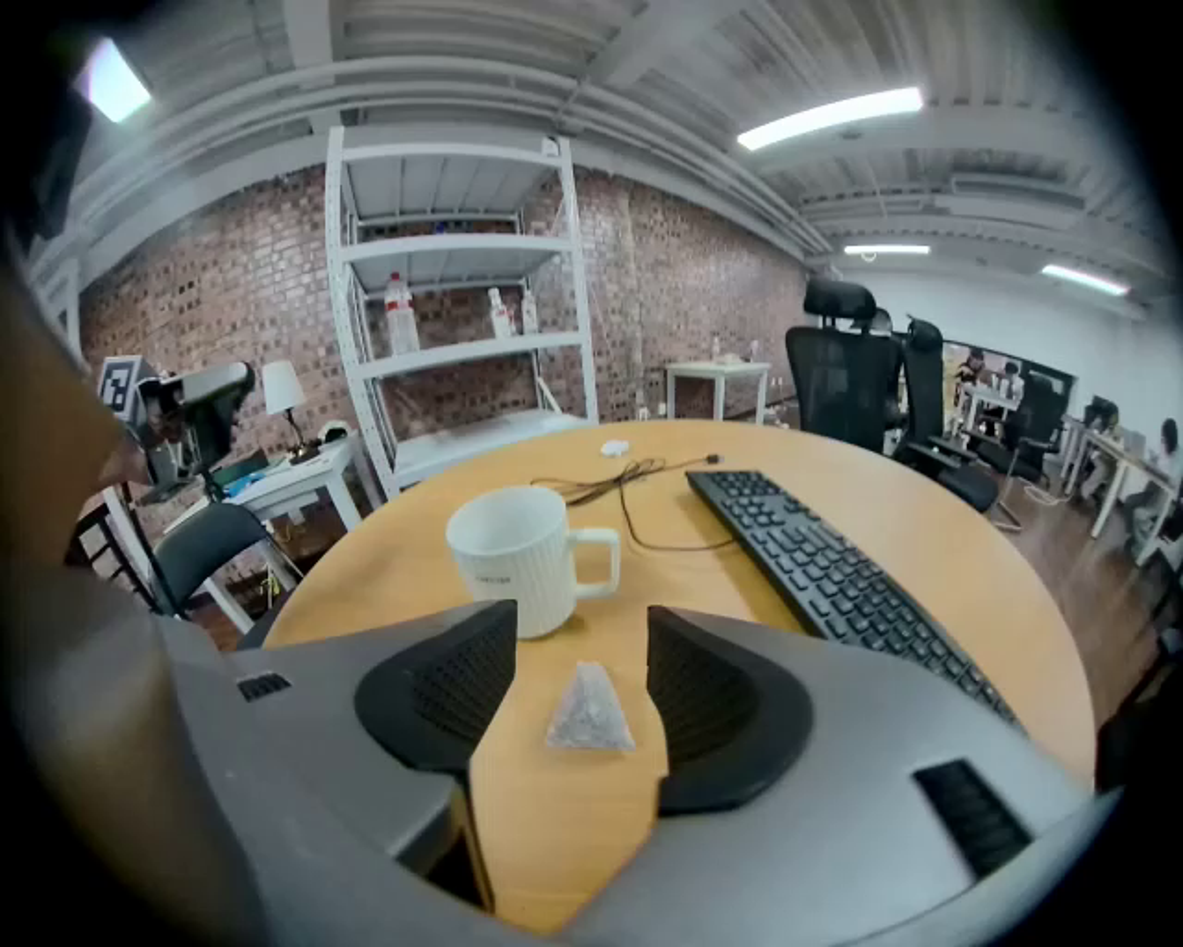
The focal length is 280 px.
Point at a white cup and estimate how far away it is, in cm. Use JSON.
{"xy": [520, 555], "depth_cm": 15.9}
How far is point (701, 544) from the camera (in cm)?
27.9
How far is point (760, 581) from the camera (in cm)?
21.9
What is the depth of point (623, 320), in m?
1.885
